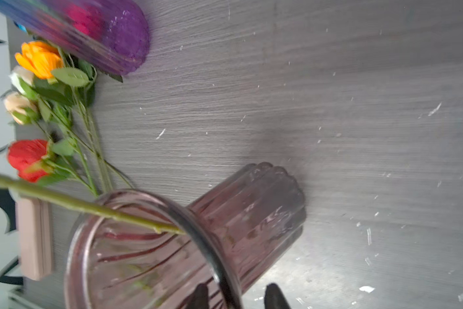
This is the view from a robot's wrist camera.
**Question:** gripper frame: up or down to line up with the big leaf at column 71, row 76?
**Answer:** In gripper coordinates, pointing straight at the big leaf at column 71, row 76 requires the gripper to move up.

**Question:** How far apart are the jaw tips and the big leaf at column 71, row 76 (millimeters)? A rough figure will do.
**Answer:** The big leaf at column 71, row 76 is located 443 mm from the end effector's fingertips.

